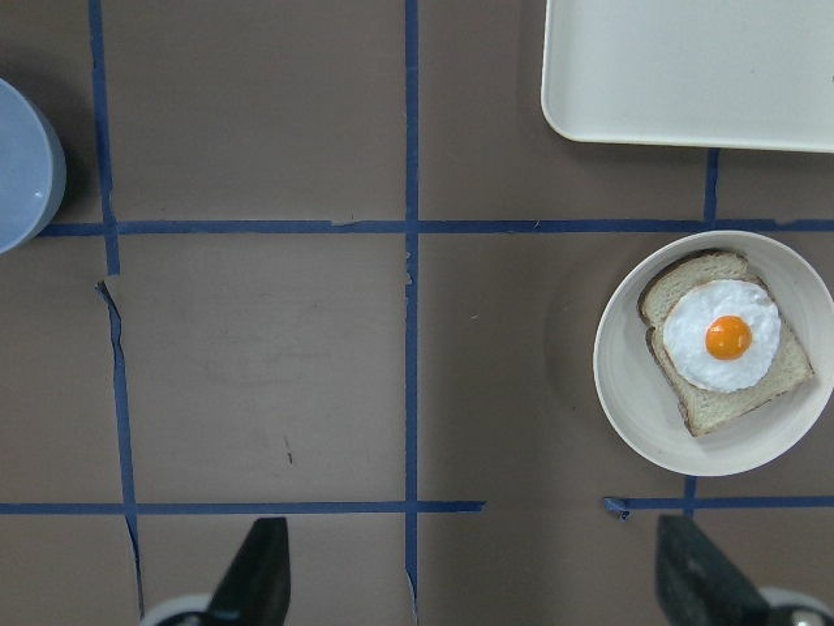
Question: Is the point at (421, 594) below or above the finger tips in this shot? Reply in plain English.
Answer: In the shot, the point at (421, 594) is below the finger tips.

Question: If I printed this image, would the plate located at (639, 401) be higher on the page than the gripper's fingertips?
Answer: Yes.

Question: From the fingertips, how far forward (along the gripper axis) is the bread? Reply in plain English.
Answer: The remaining forward travel before the fingers are even with the bread is 328 millimeters.

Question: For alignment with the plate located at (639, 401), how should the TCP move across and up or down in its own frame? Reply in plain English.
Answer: The sideways and vertical offset from the gripper's axis to the plate located at (639, 401) is 170 millimeters right and 50 millimeters down.

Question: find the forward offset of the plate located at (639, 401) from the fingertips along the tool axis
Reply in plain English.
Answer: In the gripper's forward direction, the gap from the tips to the plate located at (639, 401) measures 339 millimeters.

